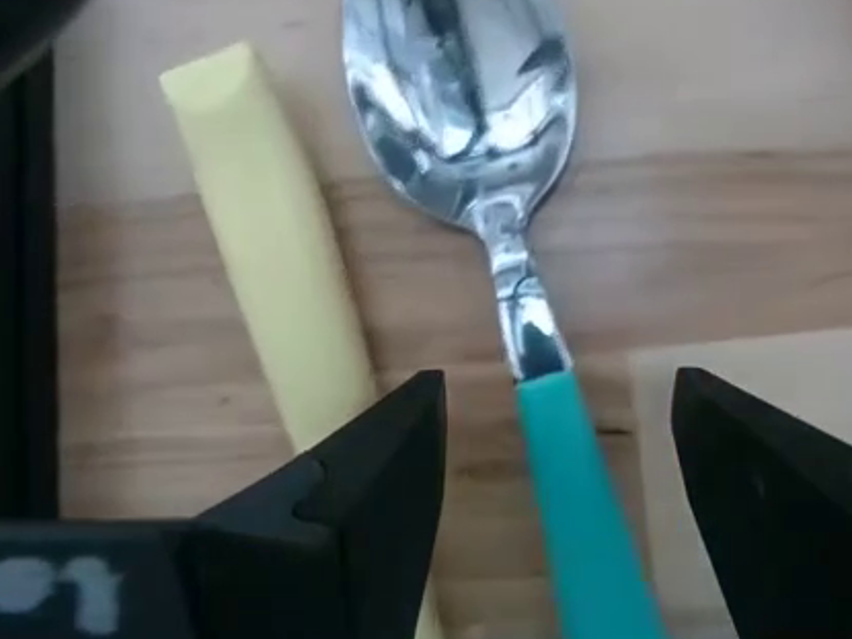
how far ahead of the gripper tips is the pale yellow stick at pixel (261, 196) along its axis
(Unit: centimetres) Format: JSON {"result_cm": 1.9}
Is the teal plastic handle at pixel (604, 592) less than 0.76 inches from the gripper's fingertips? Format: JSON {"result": false}
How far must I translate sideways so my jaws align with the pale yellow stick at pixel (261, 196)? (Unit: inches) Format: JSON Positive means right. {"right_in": -2.1}
